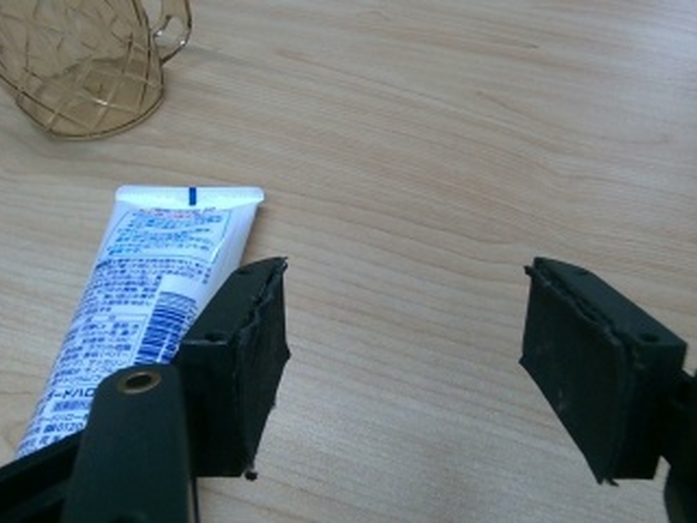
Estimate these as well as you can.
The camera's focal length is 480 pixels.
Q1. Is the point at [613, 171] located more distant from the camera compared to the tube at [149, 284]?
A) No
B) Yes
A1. B) Yes

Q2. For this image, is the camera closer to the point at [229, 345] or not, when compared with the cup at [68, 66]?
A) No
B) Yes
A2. B) Yes

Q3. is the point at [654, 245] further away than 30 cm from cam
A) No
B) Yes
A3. A) No

